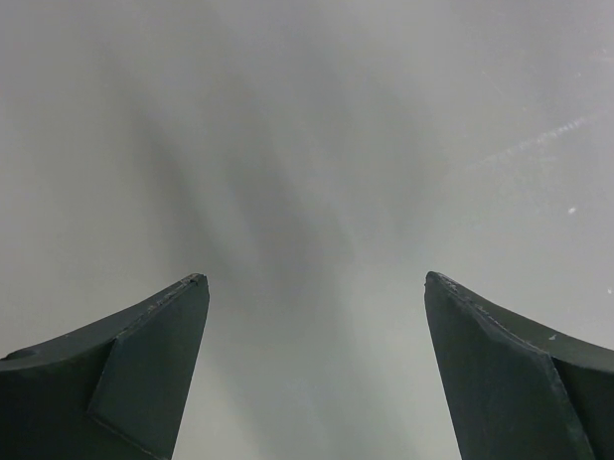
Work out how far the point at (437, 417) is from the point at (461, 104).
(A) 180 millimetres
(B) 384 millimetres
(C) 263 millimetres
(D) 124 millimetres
(A) 180 millimetres
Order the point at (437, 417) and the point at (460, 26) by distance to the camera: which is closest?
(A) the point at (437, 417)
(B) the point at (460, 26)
(B) the point at (460, 26)
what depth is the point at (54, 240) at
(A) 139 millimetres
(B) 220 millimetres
(B) 220 millimetres
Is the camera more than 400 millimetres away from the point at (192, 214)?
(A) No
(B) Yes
(A) No
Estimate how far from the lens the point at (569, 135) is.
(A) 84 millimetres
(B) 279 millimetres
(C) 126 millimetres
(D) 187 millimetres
(D) 187 millimetres
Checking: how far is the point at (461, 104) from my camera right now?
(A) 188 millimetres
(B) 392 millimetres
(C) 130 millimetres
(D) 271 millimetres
(A) 188 millimetres
